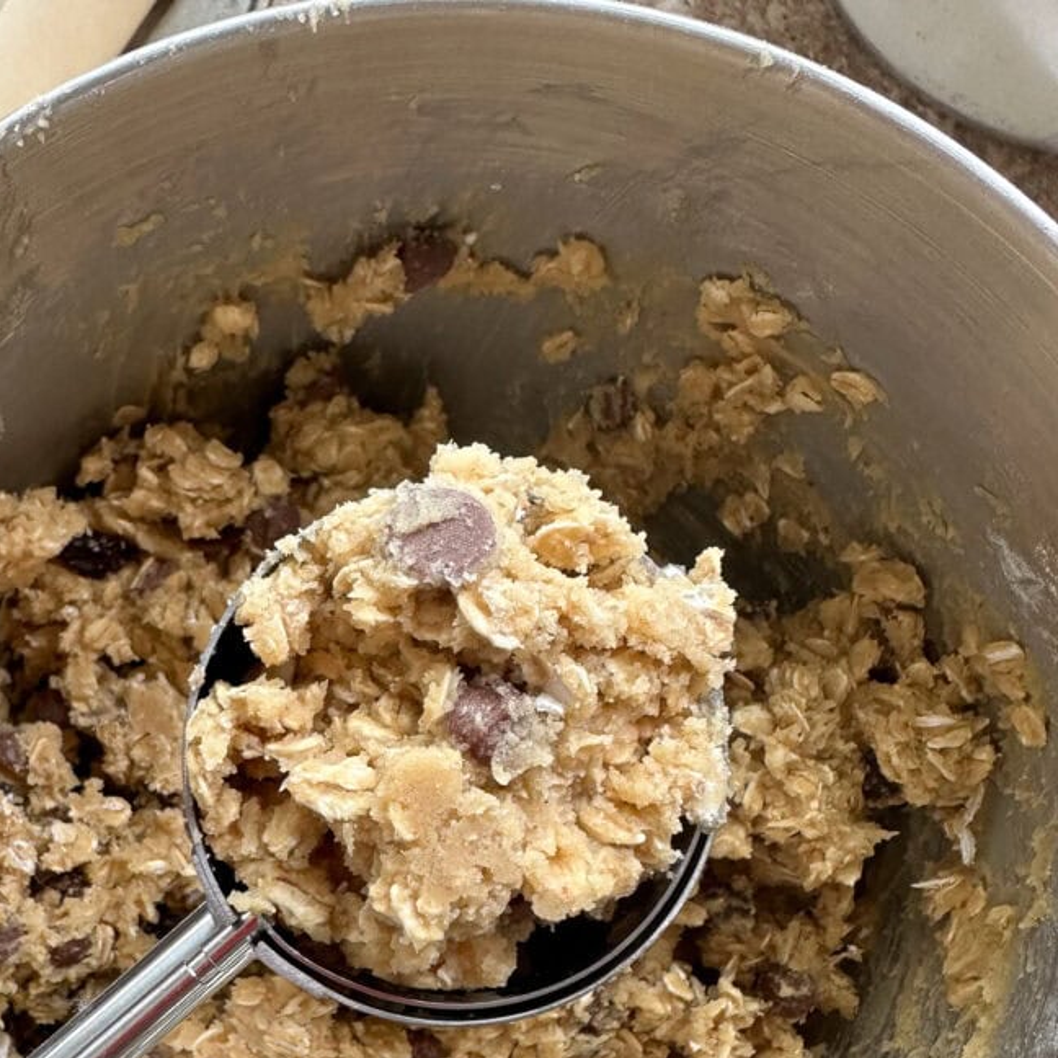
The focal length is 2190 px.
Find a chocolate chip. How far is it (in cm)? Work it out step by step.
Location: (440, 534)
Edges: (392, 497), (485, 567)
Span in pixels = √((485 - 392)² + (567 - 497)²) = 116 px
Real span ≈ 1.1 cm
Depth = focal length × real span / span in pixels = 2190 × 1.1 / 116 = 20.8 cm
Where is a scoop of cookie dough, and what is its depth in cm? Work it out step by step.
Location: (462, 717)
Edges: (232, 898), (714, 552)
Span in pixels = √((714 - 232)² + (898 - 552)²) = 593 px
Real span ≈ 5.9 cm
Depth = focal length × real span / span in pixels = 2190 × 5.9 / 593 = 21.8 cm
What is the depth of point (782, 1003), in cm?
25.4
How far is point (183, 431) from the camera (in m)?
0.251
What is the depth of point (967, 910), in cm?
24.6
